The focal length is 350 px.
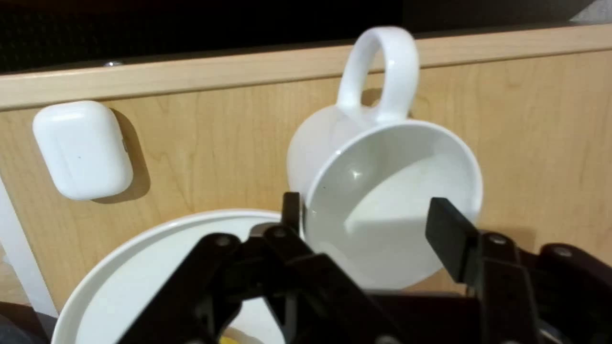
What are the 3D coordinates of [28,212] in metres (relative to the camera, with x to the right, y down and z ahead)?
(-0.184, 0.026, 0.231)

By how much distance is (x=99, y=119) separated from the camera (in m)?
0.206

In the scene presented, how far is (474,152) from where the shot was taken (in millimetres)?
280

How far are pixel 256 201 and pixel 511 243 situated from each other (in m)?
0.175

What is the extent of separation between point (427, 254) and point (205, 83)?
0.564 feet

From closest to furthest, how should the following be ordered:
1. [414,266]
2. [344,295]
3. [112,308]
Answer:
[344,295] → [414,266] → [112,308]

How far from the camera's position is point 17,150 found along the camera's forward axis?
0.217 metres

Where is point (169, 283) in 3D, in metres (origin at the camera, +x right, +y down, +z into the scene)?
(-0.037, 0.029, 0.093)

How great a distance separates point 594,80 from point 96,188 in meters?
0.373

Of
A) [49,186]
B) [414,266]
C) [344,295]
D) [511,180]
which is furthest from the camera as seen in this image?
[511,180]

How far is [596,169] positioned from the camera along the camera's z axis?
0.312 meters

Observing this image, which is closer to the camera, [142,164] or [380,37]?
[380,37]

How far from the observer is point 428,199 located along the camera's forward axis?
0.205 m

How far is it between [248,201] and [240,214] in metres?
0.015

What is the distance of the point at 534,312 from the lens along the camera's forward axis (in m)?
0.080

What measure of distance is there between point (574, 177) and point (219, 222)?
0.306 metres

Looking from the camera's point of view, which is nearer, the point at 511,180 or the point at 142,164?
the point at 142,164

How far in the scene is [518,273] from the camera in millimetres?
96

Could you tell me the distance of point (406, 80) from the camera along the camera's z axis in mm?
145

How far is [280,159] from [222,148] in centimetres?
4.1

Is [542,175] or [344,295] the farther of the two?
[542,175]

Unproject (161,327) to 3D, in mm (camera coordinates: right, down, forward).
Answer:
(-33, 35, 79)

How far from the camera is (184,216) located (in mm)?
253
